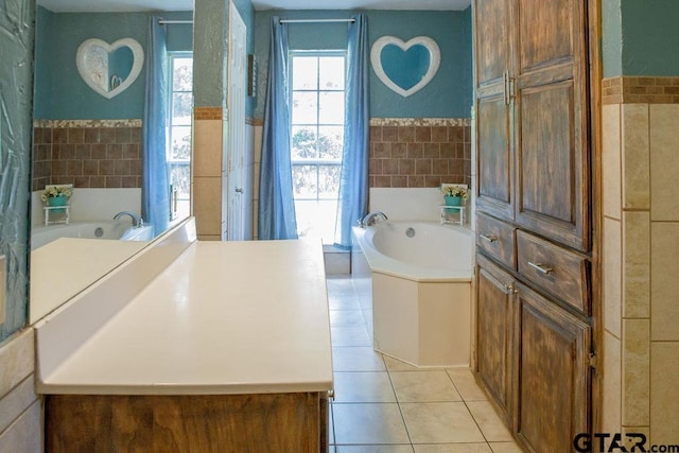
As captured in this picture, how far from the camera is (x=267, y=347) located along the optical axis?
3.36 ft

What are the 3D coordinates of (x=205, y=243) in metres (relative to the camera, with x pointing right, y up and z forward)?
(-0.60, -0.08, 2.31)

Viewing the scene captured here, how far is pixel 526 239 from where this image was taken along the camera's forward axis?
1.93 meters

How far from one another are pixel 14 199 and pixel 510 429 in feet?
6.60

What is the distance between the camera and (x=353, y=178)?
193 inches

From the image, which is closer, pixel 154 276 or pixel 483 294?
pixel 154 276

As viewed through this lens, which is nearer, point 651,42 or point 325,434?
point 325,434

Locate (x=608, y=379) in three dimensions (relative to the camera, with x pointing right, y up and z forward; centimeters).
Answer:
(75, -43, 144)

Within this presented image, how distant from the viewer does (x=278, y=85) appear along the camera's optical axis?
15.7 ft

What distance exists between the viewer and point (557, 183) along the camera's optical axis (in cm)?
167

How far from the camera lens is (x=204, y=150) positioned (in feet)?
10.1

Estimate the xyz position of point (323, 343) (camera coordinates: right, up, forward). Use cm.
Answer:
(-3, -24, 104)

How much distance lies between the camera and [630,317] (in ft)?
4.45

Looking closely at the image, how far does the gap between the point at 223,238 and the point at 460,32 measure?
3.13 metres

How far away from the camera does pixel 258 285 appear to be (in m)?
1.50

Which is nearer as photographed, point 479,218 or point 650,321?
point 650,321

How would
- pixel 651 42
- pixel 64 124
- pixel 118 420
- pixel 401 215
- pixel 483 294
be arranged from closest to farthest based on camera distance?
1. pixel 118 420
2. pixel 64 124
3. pixel 651 42
4. pixel 483 294
5. pixel 401 215

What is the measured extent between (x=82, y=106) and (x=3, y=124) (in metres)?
0.51

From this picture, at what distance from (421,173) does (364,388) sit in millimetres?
2765

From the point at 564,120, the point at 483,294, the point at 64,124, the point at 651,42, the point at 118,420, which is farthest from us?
the point at 483,294

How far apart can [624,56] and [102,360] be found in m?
1.43

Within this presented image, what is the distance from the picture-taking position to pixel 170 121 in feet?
6.70

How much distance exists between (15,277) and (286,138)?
4153mm
